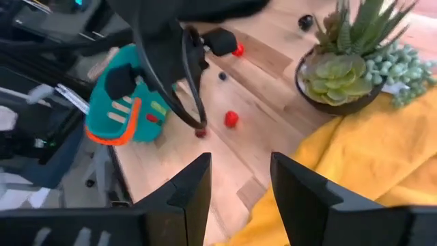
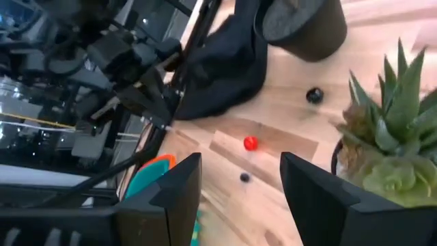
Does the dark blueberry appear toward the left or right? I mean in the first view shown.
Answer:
right
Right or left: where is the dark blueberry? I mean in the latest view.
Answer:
right
